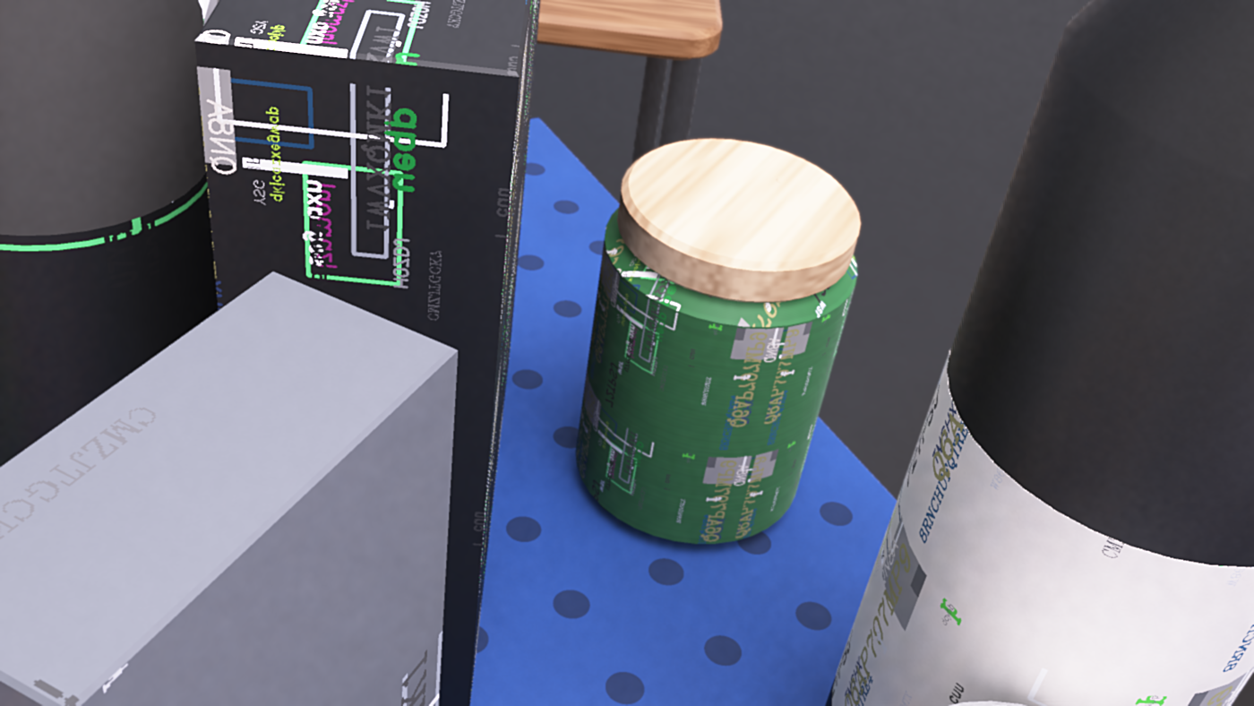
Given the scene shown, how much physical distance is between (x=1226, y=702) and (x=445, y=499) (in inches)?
7.06

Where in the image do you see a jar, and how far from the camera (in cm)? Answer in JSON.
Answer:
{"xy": [713, 337], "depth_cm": 38.8}

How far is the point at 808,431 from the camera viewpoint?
43.6 cm

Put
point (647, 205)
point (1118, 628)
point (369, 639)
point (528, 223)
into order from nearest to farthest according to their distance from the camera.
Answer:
point (369, 639), point (1118, 628), point (647, 205), point (528, 223)

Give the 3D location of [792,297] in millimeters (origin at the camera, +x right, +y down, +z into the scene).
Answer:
(49, -17, 386)

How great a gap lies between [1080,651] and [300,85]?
195 millimetres

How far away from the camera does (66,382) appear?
319 mm

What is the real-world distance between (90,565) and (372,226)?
0.363 ft

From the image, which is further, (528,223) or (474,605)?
(528,223)

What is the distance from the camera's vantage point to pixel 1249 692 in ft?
4.141

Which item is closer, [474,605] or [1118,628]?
[1118,628]

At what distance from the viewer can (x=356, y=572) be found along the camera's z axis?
0.224 metres

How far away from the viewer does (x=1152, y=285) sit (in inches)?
8.74

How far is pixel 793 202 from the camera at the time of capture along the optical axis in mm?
406

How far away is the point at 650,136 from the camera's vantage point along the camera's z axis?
1.698 metres

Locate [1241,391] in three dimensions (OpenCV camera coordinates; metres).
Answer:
(0.106, 0.007, 0.223)

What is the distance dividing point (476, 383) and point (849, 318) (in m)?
1.415

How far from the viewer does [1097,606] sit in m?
0.260
